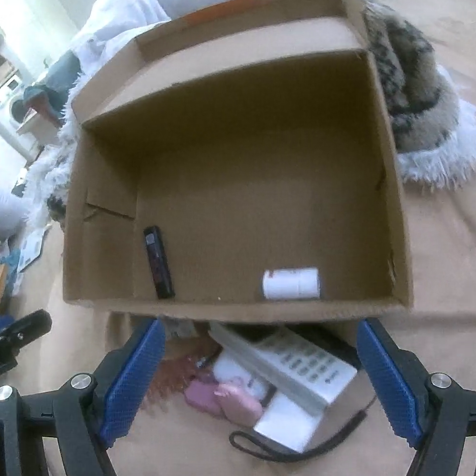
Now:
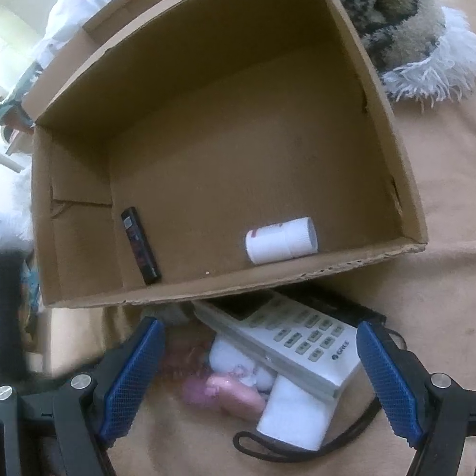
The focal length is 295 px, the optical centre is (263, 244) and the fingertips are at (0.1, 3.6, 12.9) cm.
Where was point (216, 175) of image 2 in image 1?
[243, 216]
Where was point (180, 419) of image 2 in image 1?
[177, 417]
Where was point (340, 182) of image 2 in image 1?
[348, 244]
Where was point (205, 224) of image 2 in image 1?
[225, 256]
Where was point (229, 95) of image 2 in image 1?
[267, 148]
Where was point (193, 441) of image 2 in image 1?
[188, 436]
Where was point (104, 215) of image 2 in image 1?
[128, 227]
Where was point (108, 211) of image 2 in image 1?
[131, 224]
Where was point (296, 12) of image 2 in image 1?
[343, 94]
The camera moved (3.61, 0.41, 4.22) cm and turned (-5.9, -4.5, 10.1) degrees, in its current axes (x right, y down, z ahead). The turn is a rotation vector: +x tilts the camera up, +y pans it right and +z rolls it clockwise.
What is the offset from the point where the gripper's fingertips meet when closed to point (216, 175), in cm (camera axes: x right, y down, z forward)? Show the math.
Match in image 1: (243, 216)
Lens distortion: small
Corrected for the turn = (243, 216) rotated by (5.9, 4.5, -10.1) degrees = (259, 187)
Disparity in x = 259 - 216 = 43 px
Pixels from centre = 259 - 263 = -4 px
Depth = (focal length × move right - pixels from centre × move ahead) / disparity = (295 × 3.61 - (-4) × 4.22) / 43 = (1064.95 - (-16.88)) / 43 = 1081.83 / 43 = 25.2 cm
Right of the camera = (x - centre x) × depth / focal length = (216 - 263) × 25.2 / 295 = -4.0 cm
Down from the camera = (y - centre y) × depth / focal length = (175 - 244) × 25.2 / 295 = -5.9 cm
Offset = (right, down, depth) - fingertips = (-4.0, -5.9, 25.2) - (0.1, 3.6, 12.9) = (-4.1, -9.5, 12.3) cm
Between the fingers? no
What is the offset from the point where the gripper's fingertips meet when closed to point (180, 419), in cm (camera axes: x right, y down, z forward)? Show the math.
Match in image 1: (177, 417)
Lens distortion: too large to triangulate
Estimated depth ≈ 20.6 cm
Right of the camera ≈ -6.8 cm
Down from the camera ≈ 14.5 cm
Offset = (right, down, depth) - fingertips = (-6.8, 14.5, 20.6) - (0.1, 3.6, 12.9) = (-6.9, 10.9, 7.7) cm
Between the fingers? no
